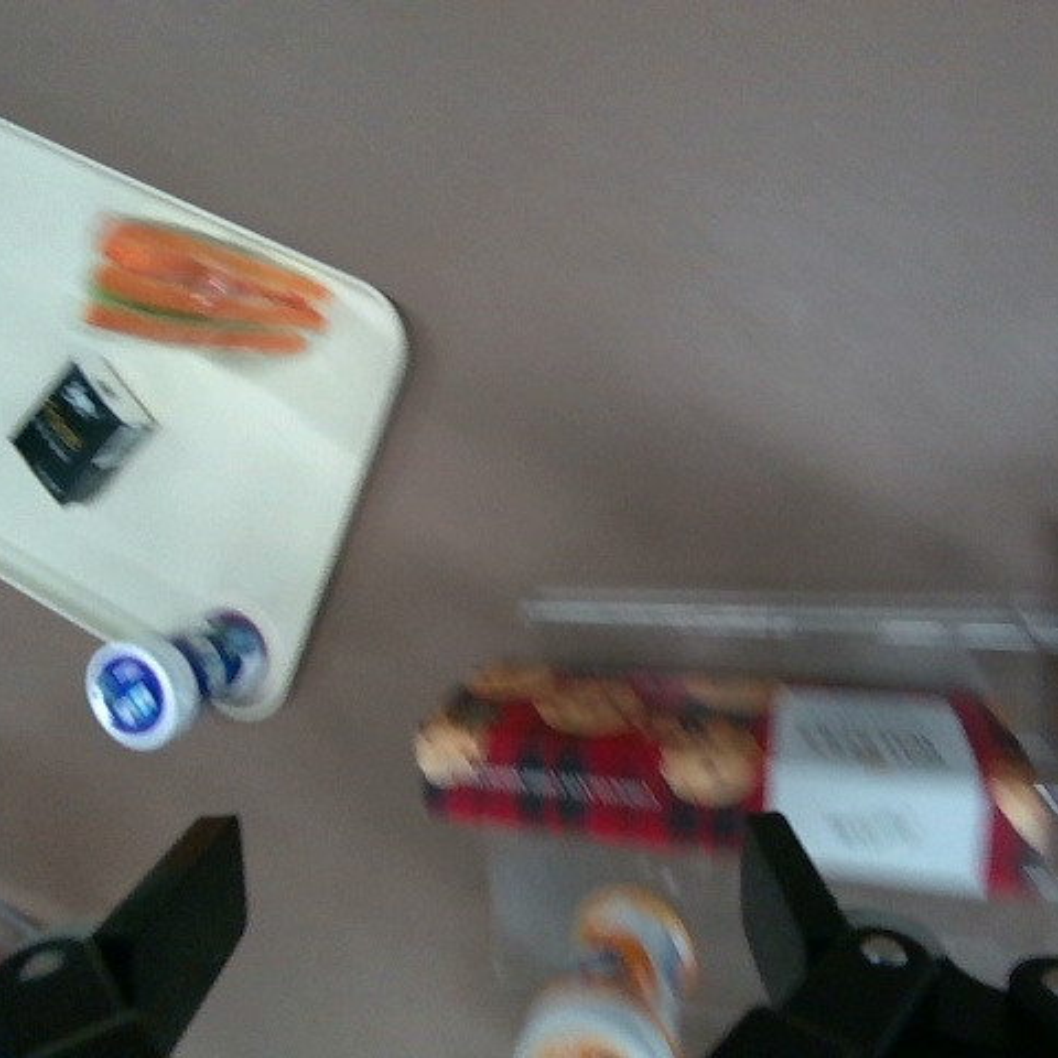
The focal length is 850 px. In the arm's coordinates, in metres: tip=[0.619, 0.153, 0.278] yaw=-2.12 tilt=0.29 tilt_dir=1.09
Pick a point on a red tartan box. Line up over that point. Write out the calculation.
Red tartan box: pixel (904, 787)
Where the gripper would land: (702, 553)
Gap right in the picture ≈ 0.087 m
Gap up in the picture ≈ -0.064 m
Picture right, in the arm's axes = (cos(yaw), sin(yaw)) = (cos(-2.12), sin(-2.12)) = (-0.522, -0.853)
Picture up, in the arm's axes = (-sin(yaw), cos(yaw)) = (0.853, -0.522)
Move = gap right × picture right + gap up × picture up = 0.087 × (-0.522, -0.853) + (-0.064) × (0.853, -0.522) = (-0.100, -0.041) m
Goal = tip + move = (0.619, 0.153) + (-0.100, -0.041) = (0.519, 0.112) m
Length of the move = √((-0.100)² + (-0.041)²) = 0.108 m
Lined up to begin with (within 0.02 m)? 0.108 ≥ 0.02, so no
